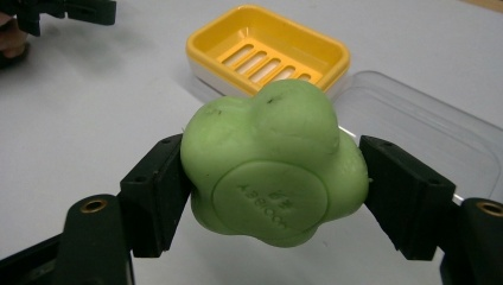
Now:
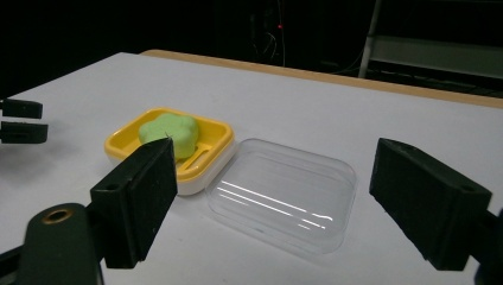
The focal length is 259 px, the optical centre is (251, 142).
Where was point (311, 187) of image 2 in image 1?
[440, 152]
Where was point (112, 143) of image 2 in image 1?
[195, 42]
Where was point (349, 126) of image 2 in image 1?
[501, 76]
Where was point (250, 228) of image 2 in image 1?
hidden
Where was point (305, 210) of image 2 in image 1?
hidden
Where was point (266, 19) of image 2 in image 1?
out of view
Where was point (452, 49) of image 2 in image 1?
out of view
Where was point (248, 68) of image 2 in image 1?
out of view
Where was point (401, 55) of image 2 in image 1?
out of view
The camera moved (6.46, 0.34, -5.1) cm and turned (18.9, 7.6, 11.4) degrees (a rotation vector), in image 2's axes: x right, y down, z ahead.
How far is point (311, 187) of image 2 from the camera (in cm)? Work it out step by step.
Match in image 1: (440, 152)
Lens distortion: small
Without the rotation = (440, 152) rotated by (-18.9, -7.6, -11.4) degrees = (405, 203)
Parallax in x = 405 − 311 = 94 px
Pixels from centre = 405 − 251 = 154 px
Depth = (focal length × move right − pixels from centre × move ahead) ÷ parallax = (259 × 6.46 − 154 × (-5.1)) ÷ 94 = (1673.14 − (-785.4)) ÷ 94 = 2458.54 ÷ 94 = 26.2 cm
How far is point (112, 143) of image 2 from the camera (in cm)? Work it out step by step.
Match in image 1: (195, 42)
Lens distortion: small
Without the rotation = (195, 42) rotated by (-18.9, -7.6, -11.4) degrees = (152, 145)
Parallax in x = 152 − 112 = 40 px
Pixels from centre = 152 − 251 = -99 px
Depth = (focal length × move right − pixels from centre × move ahead) ÷ parallax = (259 × 6.46 − (-99) × (-5.1)) ÷ 40 = (1673.14 − 504.9) ÷ 40 = 1168.24 ÷ 40 = 29.2 cm
